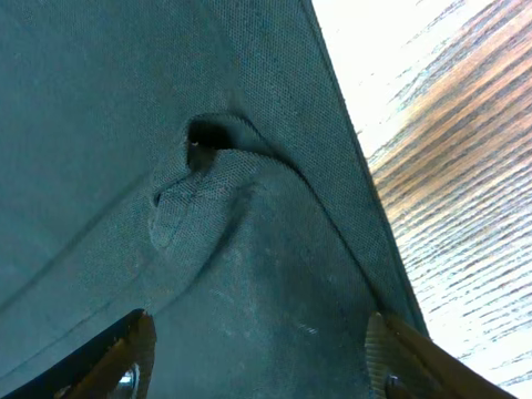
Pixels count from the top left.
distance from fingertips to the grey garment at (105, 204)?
about 0.118 m

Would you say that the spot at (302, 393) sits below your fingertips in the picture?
yes

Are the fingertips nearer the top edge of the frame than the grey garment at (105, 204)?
no

